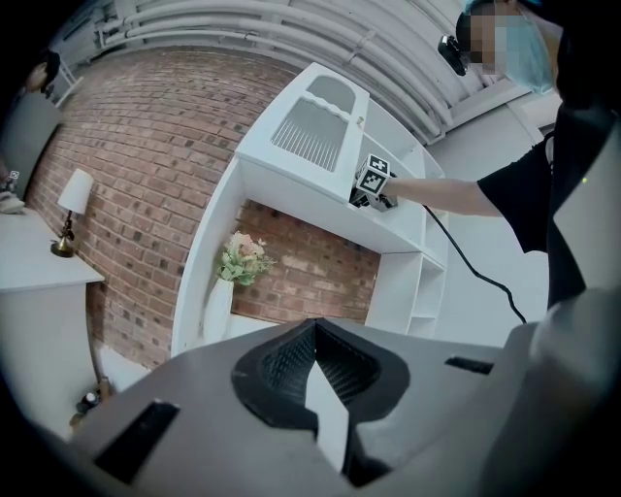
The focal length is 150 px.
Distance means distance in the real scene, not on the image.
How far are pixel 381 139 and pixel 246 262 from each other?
0.945 metres

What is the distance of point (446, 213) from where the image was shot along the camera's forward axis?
2.209ft

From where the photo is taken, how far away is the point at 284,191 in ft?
1.328

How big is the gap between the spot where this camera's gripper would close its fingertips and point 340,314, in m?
0.683

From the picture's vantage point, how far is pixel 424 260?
560 millimetres

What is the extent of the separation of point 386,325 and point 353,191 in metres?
0.562

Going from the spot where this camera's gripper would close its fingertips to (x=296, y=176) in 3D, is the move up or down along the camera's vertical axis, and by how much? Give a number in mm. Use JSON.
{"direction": "up", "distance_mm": 219}

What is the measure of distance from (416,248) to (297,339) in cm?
60.4

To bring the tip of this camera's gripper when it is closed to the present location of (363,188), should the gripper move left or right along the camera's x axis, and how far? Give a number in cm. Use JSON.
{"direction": "right", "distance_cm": 12.7}

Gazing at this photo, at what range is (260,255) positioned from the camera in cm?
47.4

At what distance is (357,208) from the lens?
1.322 feet

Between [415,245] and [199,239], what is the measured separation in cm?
67.8

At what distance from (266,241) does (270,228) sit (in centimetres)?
5.7

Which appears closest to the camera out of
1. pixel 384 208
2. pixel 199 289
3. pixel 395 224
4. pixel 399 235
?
pixel 199 289

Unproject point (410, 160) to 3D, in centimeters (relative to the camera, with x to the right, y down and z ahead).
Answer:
(56.1, -49.0, 67.2)

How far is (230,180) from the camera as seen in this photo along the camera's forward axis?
294 millimetres

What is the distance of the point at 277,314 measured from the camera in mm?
597

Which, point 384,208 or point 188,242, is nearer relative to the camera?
point 384,208

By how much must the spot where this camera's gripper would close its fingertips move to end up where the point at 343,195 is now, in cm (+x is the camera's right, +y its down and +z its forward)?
(7.0, -18.4, 24.9)

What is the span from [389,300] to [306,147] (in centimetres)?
66.6

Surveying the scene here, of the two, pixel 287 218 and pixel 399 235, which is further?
pixel 287 218

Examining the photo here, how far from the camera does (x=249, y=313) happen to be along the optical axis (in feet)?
1.816

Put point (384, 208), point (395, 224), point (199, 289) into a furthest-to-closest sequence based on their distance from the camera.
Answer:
point (395, 224), point (384, 208), point (199, 289)

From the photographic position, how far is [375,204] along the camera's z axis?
1.315ft

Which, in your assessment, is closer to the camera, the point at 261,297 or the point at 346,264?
the point at 261,297

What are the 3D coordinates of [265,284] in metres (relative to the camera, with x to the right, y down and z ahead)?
(-0.196, 0.160, 0.588)

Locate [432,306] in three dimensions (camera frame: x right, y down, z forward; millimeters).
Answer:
(620, 309, 603)
